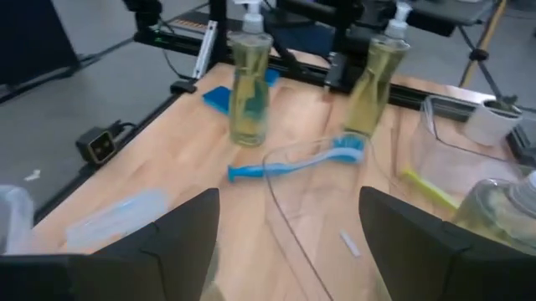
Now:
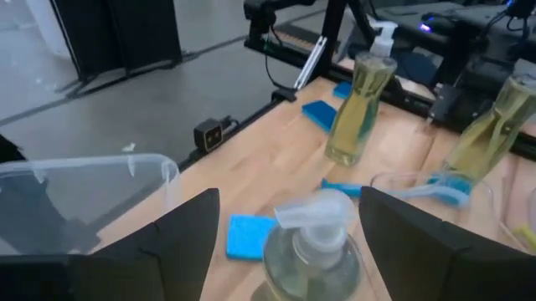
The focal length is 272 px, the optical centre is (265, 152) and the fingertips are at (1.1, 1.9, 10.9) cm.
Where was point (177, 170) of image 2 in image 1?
[30, 201]
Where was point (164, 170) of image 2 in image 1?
[11, 202]
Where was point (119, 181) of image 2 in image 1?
out of view
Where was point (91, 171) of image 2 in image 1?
out of view
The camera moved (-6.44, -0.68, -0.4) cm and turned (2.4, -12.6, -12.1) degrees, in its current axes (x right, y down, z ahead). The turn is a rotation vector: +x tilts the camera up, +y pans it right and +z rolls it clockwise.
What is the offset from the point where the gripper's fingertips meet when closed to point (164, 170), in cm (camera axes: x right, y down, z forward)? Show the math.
Match in image 1: (11, 202)
Lens distortion: small
Without the rotation = (11, 202) rotated by (-2.4, 12.6, 12.1) degrees = (99, 164)
Disparity in x = 99 − 164 = -65 px
Pixels from centre = 99 − 265 = -166 px
Depth = (focal length × move right − pixels from centre × move ahead) / disparity = (272 × (-6.44) − (-166) × (-0.4)) / (-65) = (-1751.68 − 66.4) / (-65) = -1818.08 / (-65) = 28.0 cm
Right of the camera = (x − centre x) × depth / focal length = (164 − 265) × 28.0 / 272 = -10.4 cm
Down from the camera = (y − centre y) × depth / focal length = (170 − 152) × 28.0 / 272 = 1.9 cm
Offset = (right, down, depth) − fingertips = (-10.4, 1.9, 28.0) − (1.1, 1.9, 10.9) = (-11.5, 0.0, 17.1) cm
Between the fingers? no
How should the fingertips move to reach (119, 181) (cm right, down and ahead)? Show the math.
Match in image 1: out of view, so can't triangulate
Depth by eye ≈ 29.0 cm
Right of the camera = (x − centre x) × depth / focal length = (119 − 265) × 29.0 / 272 = -15.6 cm
Down from the camera = (y − centre y) × depth / focal length = (181 − 152) × 29.0 / 272 = 3.1 cm
Offset = (right, down, depth) − fingertips = (-15.6, 3.1, 29.0) − (1.1, 1.9, 10.9) = (-16.7, 1.2, 18.1) cm
Between the fingers? no
